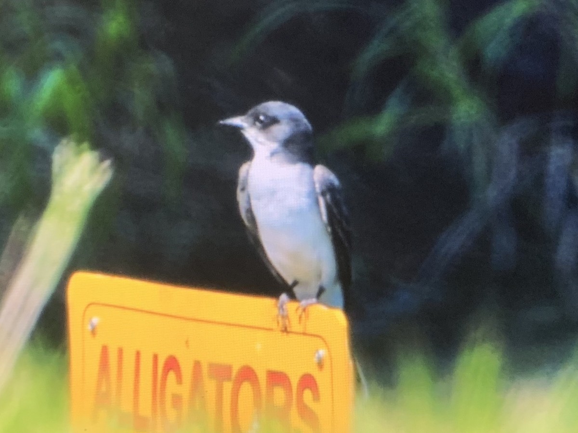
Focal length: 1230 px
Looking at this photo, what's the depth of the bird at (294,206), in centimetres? 75
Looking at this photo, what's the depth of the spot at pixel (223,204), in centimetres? 77
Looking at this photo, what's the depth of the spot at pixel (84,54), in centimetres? 80
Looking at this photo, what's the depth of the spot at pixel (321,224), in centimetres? 74
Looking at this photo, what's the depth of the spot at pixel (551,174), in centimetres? 70
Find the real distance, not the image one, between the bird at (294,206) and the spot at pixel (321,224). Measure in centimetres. 2
